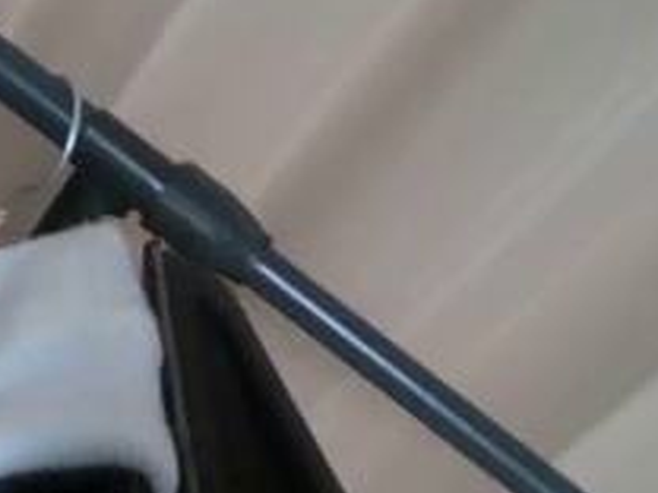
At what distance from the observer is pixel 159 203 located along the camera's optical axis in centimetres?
40.7

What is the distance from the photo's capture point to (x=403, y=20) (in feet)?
2.20

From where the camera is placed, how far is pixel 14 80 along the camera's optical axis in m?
0.39

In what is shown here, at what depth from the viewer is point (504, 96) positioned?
0.68 m

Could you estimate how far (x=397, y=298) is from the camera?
2.378 ft

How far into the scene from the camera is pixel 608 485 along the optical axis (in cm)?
76.0

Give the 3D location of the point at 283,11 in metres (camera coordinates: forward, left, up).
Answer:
(0.664, 0.032, 0.147)

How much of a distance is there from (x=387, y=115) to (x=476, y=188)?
0.235ft

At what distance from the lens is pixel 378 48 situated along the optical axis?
0.68 meters

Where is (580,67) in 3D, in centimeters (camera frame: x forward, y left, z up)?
(66.1, -13.8, 10.2)

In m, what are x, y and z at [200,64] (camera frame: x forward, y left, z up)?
(0.677, 0.084, 0.119)

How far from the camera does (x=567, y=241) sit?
27.63 inches

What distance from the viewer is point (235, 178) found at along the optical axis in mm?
713
